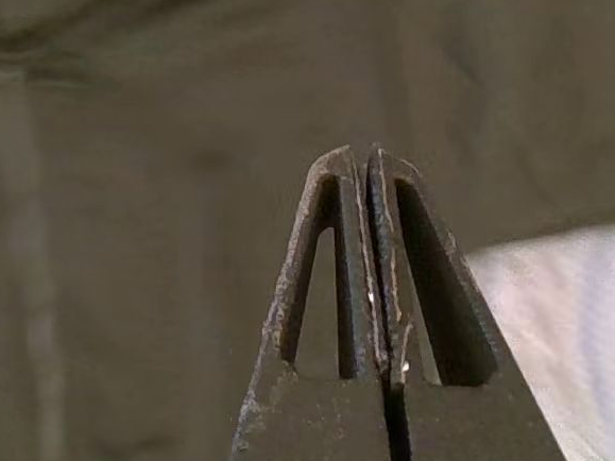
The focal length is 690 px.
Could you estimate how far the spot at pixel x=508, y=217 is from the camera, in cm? About 46.7 centimeters from the camera.
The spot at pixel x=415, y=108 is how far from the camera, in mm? Roughly 485 millimeters from the viewpoint.
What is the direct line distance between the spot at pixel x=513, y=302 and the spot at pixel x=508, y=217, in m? It comes to 0.057 meters.
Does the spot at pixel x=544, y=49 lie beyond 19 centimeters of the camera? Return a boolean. True
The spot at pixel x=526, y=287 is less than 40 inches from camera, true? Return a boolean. True
